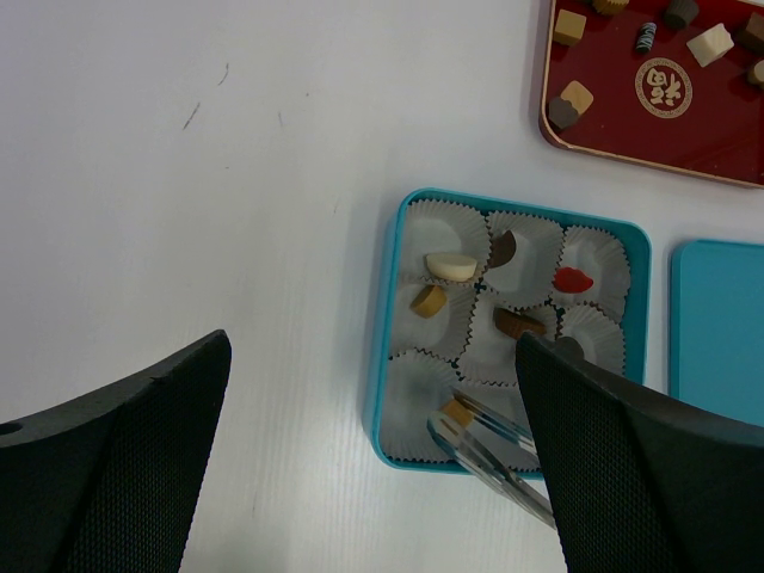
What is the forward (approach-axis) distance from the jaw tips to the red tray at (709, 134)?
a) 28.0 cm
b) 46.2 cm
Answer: a
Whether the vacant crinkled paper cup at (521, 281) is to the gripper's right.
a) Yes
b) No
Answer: a
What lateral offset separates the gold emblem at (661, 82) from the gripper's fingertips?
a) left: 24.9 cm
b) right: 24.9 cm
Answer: b
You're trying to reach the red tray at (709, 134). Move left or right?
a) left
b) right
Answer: b
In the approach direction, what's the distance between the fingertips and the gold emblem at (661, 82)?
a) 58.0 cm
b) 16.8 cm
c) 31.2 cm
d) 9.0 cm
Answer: c
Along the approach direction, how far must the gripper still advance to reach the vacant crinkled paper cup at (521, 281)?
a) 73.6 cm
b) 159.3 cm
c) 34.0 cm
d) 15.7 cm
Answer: d
